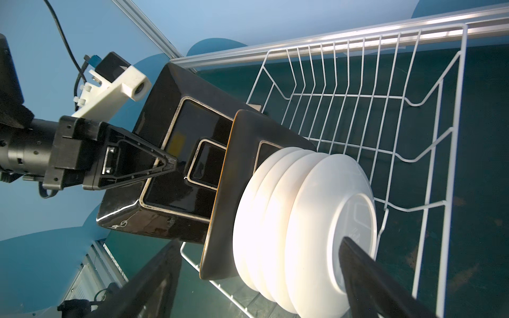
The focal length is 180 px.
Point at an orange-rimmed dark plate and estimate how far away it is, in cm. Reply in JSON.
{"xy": [247, 154], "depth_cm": 22.7}
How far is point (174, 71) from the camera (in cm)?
23.5
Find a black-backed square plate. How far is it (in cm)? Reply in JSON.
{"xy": [165, 115], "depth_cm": 23.3}
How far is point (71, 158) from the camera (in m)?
0.16
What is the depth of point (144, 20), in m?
0.64
